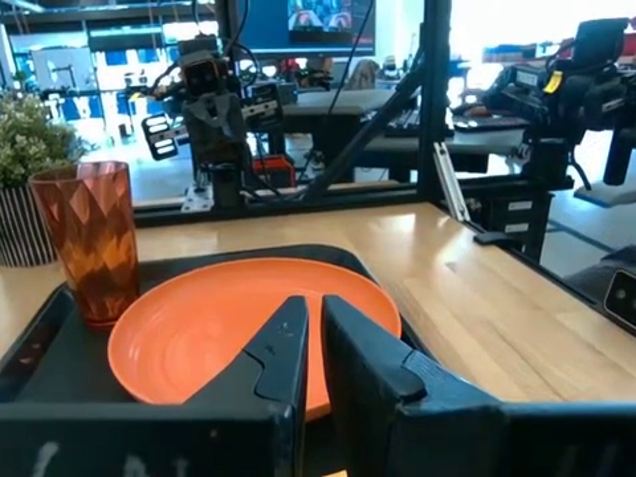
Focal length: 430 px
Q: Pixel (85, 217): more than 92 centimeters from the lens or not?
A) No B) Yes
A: A
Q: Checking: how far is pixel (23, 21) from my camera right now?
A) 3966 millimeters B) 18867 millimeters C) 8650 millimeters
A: A
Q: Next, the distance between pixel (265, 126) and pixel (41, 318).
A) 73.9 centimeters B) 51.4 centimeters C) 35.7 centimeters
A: C
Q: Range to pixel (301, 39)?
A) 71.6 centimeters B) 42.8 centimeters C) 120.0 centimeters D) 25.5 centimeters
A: C
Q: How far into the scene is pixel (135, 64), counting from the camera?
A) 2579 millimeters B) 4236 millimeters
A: B
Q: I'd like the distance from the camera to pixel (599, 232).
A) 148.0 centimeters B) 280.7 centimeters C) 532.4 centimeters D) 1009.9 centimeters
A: B
